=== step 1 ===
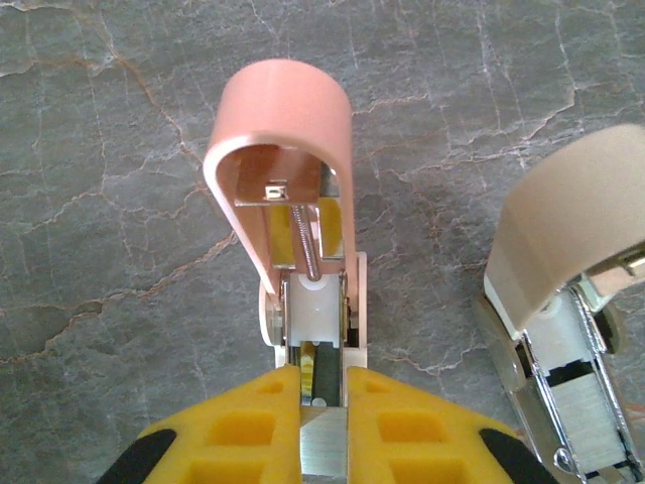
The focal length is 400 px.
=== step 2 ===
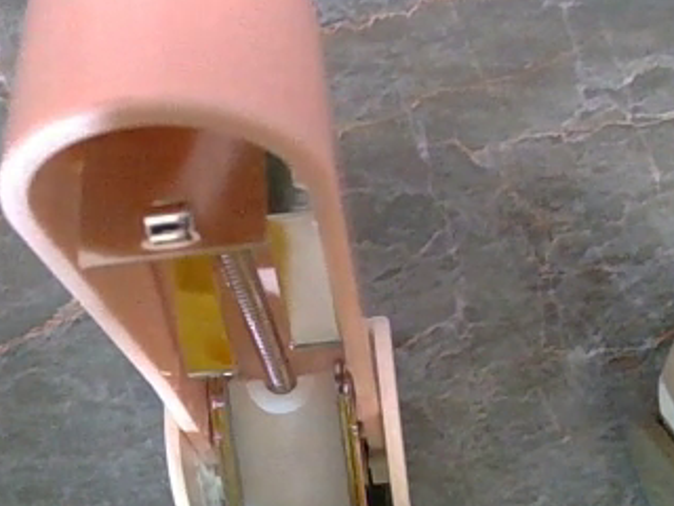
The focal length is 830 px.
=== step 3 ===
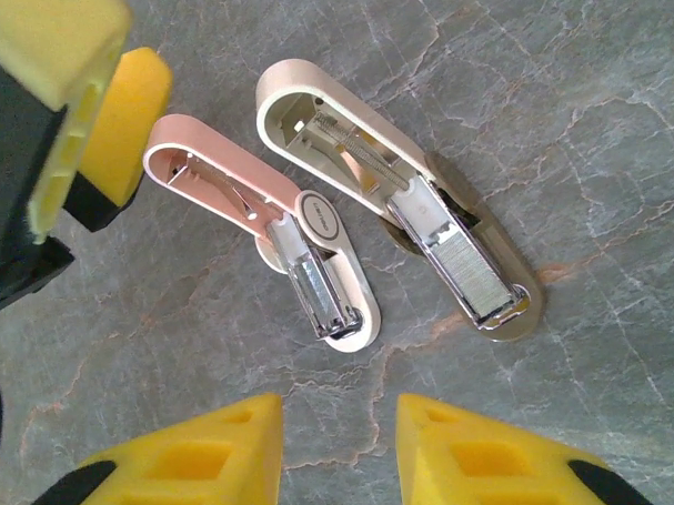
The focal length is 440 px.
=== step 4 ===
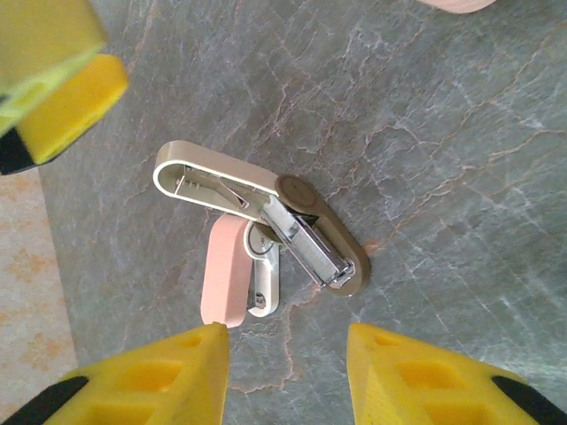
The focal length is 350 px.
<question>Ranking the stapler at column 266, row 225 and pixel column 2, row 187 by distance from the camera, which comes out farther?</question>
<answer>Pixel column 2, row 187 is deeper.</answer>
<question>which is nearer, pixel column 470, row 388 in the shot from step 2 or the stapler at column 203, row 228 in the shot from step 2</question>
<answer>The stapler at column 203, row 228 in the shot from step 2, I think.</answer>
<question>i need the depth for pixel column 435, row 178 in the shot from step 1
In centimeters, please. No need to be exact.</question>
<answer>12 cm, roughly.</answer>
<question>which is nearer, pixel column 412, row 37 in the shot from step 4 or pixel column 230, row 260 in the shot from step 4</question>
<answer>Going with pixel column 412, row 37 in the shot from step 4.</answer>
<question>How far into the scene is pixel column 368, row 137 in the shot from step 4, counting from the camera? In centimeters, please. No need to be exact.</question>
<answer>That's 16 cm.</answer>
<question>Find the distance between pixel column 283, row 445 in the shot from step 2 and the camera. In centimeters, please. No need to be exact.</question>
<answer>Maybe 10 cm.</answer>
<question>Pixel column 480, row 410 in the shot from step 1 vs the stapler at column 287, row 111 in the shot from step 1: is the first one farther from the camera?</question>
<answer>Yep.</answer>
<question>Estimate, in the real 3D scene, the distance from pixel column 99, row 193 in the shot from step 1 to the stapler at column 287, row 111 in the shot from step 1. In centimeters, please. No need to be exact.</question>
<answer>Somewhere around 10 cm.</answer>
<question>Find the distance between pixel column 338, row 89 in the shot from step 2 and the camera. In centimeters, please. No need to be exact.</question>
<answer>Its depth is about 12 cm.</answer>
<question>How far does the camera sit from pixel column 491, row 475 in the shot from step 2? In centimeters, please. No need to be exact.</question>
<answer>12 cm or so.</answer>
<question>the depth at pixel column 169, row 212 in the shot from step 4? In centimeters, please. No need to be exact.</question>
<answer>The depth is 29 cm.</answer>
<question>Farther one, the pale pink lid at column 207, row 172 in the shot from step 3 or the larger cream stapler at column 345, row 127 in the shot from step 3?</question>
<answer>The pale pink lid is the more distant one.</answer>
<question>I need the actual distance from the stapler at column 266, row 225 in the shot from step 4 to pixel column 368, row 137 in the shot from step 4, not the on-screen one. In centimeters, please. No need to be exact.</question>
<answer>It's about 7 cm.</answer>
